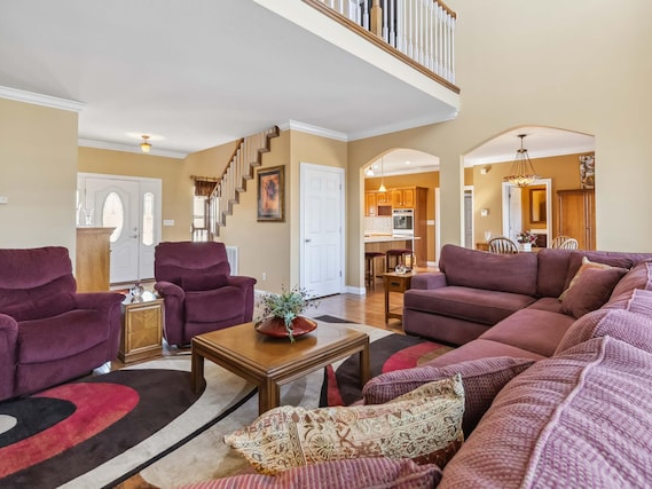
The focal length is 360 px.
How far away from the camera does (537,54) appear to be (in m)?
4.20

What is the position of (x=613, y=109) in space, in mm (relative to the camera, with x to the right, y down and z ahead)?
(2985, -1403, 3700)

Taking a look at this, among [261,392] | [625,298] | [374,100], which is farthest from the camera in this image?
[374,100]

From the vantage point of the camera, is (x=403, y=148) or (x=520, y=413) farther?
(x=403, y=148)

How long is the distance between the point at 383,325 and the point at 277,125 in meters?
3.34

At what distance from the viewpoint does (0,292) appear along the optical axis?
277 centimetres

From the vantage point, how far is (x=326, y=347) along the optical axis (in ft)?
7.20

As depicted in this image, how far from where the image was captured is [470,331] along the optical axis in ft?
10.5

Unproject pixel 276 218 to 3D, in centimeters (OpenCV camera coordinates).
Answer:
(-73, -40, 550)

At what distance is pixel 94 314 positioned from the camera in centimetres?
274

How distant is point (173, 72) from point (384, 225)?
7434mm

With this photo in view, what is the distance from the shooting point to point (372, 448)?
25.4 inches

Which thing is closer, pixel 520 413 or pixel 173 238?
pixel 520 413

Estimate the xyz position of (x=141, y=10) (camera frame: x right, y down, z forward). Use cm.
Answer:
(-129, -164, 260)

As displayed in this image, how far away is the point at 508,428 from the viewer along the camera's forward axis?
1.71 feet

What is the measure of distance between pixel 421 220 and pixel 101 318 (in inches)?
319

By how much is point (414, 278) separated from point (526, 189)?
239 inches

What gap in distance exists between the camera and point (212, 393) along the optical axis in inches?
97.7

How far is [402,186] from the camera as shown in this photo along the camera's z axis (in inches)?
406

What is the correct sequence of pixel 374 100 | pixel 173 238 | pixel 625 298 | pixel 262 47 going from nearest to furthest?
pixel 625 298, pixel 262 47, pixel 374 100, pixel 173 238

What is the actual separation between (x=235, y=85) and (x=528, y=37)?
137 inches

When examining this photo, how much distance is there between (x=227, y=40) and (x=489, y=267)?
10.4 feet

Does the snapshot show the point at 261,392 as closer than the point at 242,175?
Yes
